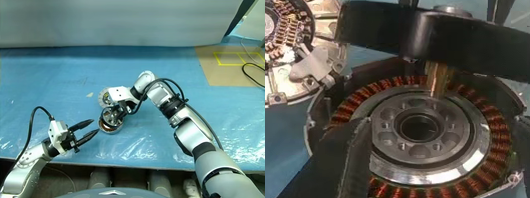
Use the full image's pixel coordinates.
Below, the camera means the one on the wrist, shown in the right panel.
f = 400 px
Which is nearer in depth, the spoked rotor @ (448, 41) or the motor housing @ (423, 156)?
spoked rotor
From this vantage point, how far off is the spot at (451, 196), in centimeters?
14.1
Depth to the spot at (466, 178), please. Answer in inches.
5.8
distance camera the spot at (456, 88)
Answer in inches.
7.2
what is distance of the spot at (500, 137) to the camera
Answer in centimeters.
16.3
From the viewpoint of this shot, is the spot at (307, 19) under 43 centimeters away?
Yes
